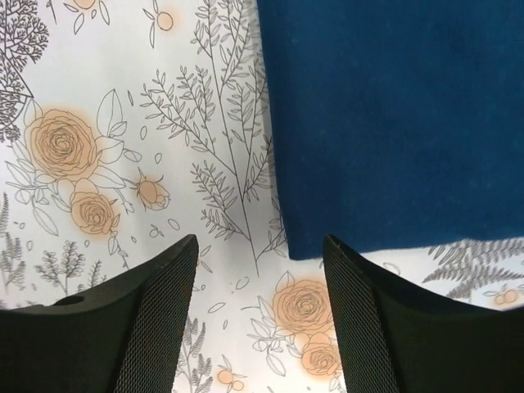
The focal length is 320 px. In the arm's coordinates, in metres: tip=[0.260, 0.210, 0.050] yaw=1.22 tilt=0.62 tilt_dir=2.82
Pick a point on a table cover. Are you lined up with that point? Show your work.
Table cover: at (137, 143)
Going straight down, the gripper lands at: (261, 217)
Error right in the picture ≈ -0.069 m
Error up in the picture ≈ 0.042 m
Picture right, in the arm's axes = (cos(yaw), sin(yaw)) = (cos(1.22), sin(1.22)) = (0.344, 0.939)
Picture up, in the arm's axes = (-sin(yaw), cos(yaw)) = (-0.939, 0.344)
Move = error right · picture right + error up · picture up = -0.069 · (0.344, 0.939) + 0.042 · (-0.939, 0.344) = (-0.063, -0.050) m
Target = tip + move = (0.260, 0.210) + (-0.063, -0.050) = (0.197, 0.160) m
Length of the move = √((-0.063)² + (-0.050)²) = 0.080 m
Lined up (within 0.02 m)? 0.080 ≥ 0.02, so no
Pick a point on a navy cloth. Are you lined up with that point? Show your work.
Navy cloth: at (397, 94)
Going straight down, the gripper lands at: (261, 217)
Error right in the picture ≈ 0.068 m
Error up in the picture ≈ 0.067 m
Picture right, in the arm's axes = (cos(yaw), sin(yaw)) = (cos(1.22), sin(1.22)) = (0.344, 0.939)
Picture up, in the arm's axes = (-sin(yaw), cos(yaw)) = (-0.939, 0.344)
Move = error right · picture right + error up · picture up = 0.068 · (0.344, 0.939) + 0.067 · (-0.939, 0.344) = (-0.040, 0.087) m
Target = tip + move = (0.260, 0.210) + (-0.040, 0.087) = (0.220, 0.297) m
Length of the move = √((-0.040)² + 0.087²) = 0.096 m
Lined up (within 0.02 m)? 0.096 ≥ 0.02, so no
